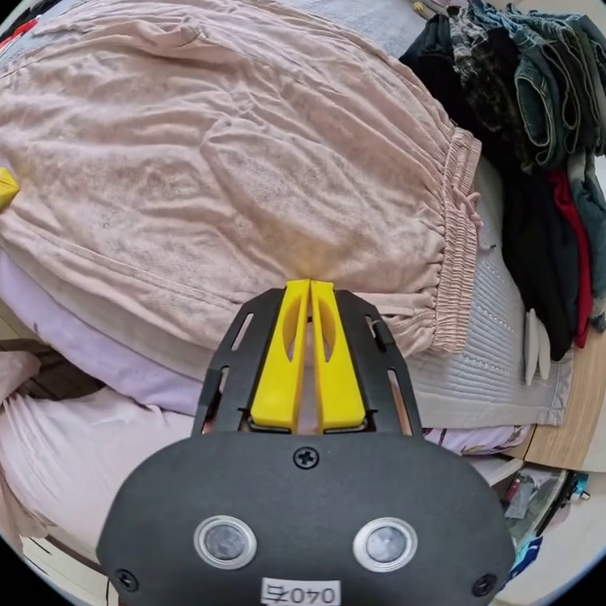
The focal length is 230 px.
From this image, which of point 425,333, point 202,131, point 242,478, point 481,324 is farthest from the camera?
point 481,324

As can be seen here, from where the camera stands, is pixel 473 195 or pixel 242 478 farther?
pixel 473 195

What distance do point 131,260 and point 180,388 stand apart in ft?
0.30

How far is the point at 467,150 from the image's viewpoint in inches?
8.95

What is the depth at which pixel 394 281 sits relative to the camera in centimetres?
17.1

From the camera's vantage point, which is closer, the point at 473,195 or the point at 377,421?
the point at 377,421

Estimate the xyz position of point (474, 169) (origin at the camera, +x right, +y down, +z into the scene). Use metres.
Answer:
(0.234, -0.177, 0.221)

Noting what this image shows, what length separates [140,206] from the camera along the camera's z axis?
4.86 inches

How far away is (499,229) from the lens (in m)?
0.29

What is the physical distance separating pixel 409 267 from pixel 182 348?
182 millimetres

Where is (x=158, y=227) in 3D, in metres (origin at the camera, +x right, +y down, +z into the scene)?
(-0.096, -0.048, 0.128)

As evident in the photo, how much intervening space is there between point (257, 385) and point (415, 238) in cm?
17.8

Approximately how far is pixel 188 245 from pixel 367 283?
12.9 cm

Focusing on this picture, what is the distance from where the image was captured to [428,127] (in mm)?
212

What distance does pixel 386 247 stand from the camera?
0.17 m

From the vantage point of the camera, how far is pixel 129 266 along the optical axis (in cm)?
12.0

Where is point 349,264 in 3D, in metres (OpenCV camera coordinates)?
(0.033, -0.028, 0.159)

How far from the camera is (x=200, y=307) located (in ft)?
0.43

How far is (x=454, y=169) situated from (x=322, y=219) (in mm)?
227

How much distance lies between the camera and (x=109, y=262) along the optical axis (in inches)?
4.56

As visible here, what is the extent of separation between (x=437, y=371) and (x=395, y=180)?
0.20 meters

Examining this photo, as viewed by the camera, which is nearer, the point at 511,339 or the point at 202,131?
the point at 202,131

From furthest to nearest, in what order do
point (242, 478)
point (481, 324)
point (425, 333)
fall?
point (481, 324)
point (425, 333)
point (242, 478)
